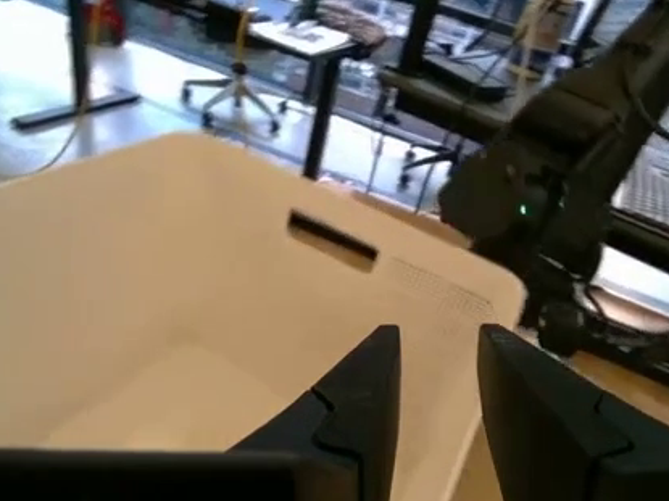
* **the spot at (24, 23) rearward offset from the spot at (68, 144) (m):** 1.10
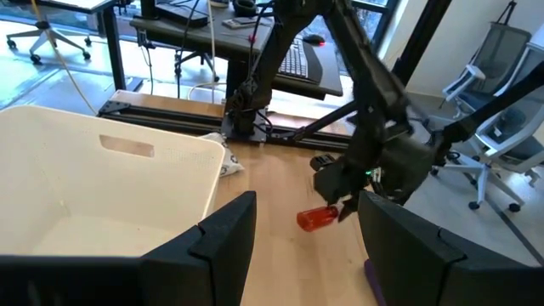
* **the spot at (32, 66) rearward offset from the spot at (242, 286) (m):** 2.20
